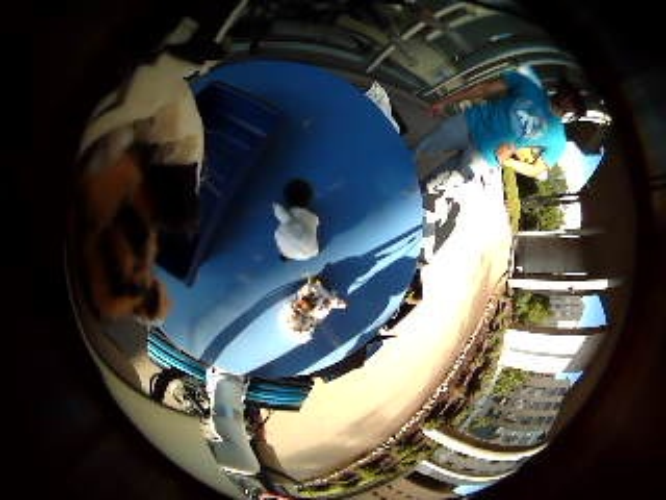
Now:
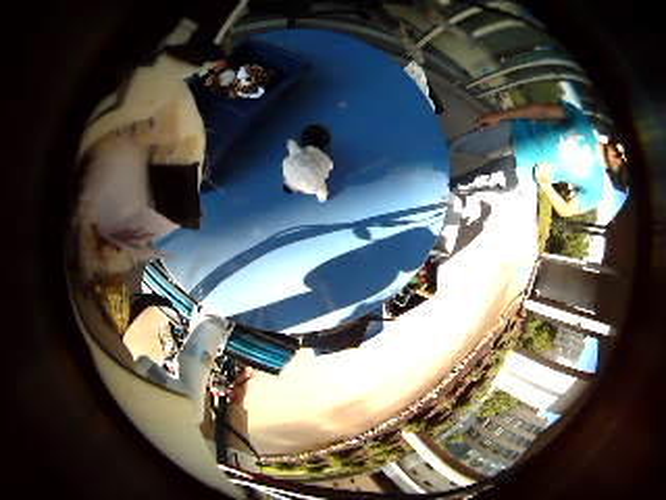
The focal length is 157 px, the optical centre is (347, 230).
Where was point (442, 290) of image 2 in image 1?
[428, 294]
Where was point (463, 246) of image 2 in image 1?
[439, 246]
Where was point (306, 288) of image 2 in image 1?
[310, 337]
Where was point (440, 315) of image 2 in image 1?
[431, 316]
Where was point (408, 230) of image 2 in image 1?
[394, 261]
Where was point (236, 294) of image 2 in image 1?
[248, 354]
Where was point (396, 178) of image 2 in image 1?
[375, 215]
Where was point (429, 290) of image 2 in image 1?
[416, 296]
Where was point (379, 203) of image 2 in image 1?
[364, 242]
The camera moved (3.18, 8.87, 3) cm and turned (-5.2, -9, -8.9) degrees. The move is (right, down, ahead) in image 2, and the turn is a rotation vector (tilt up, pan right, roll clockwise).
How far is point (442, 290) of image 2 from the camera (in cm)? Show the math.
In image 1: (428, 294)
Lens distortion: too large to triangulate
Depth ≈ 186.9 cm
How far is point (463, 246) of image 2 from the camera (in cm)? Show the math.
In image 1: (439, 246)
Lens distortion: too large to triangulate
Depth ≈ 194.6 cm
